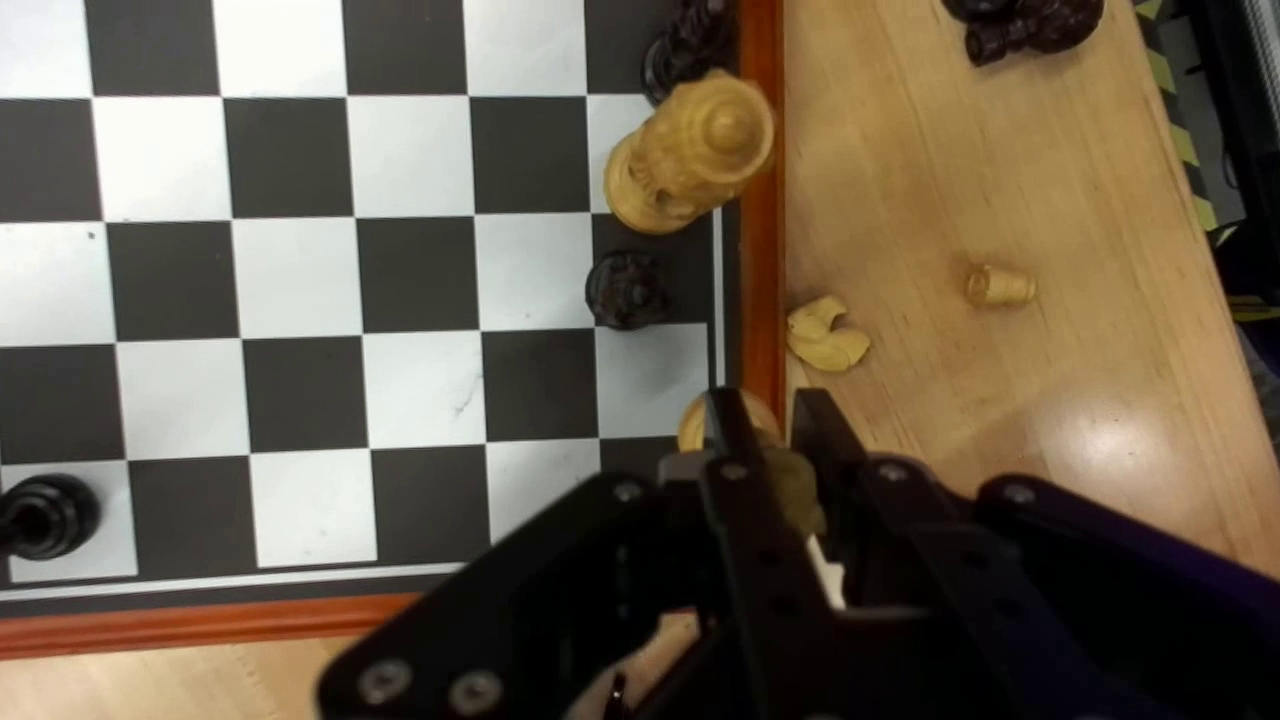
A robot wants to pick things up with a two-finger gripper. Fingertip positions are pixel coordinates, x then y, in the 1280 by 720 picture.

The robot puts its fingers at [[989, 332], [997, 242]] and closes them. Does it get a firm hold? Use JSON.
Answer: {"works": true}

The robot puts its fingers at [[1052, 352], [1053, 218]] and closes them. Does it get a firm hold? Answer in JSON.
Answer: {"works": false, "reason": "misses"}

